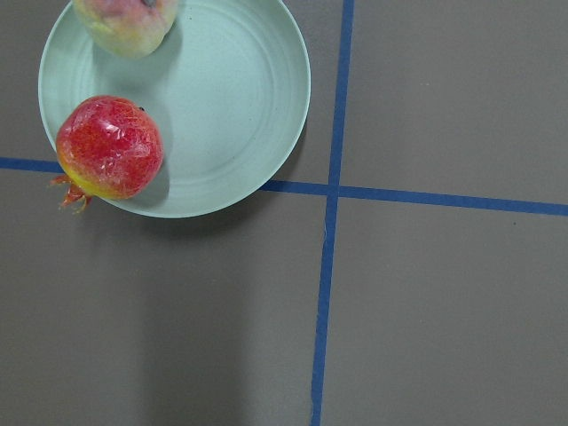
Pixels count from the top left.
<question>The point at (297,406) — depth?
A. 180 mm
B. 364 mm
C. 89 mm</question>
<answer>B</answer>
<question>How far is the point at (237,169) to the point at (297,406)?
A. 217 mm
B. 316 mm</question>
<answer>A</answer>
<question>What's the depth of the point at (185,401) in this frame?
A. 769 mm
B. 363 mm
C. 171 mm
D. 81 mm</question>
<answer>B</answer>
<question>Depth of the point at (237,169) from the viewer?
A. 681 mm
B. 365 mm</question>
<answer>B</answer>
